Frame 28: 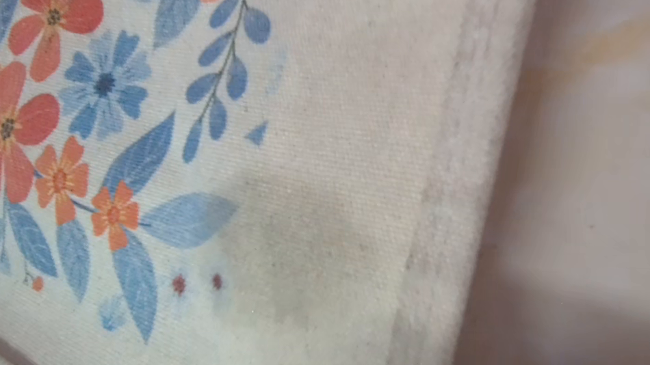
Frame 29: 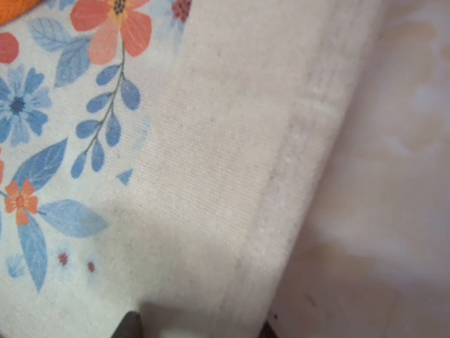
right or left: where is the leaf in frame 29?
left
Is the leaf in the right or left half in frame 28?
left
